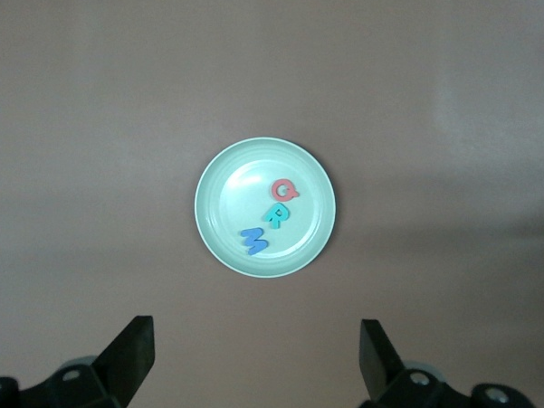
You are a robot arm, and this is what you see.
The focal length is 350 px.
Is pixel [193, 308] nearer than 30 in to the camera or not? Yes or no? Yes.
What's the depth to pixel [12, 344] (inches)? About 23 in.
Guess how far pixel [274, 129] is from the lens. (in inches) About 20 in.
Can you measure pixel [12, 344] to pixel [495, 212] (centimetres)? About 78 cm.
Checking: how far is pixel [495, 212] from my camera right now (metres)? About 0.49 m.
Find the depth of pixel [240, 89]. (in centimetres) About 51 cm.
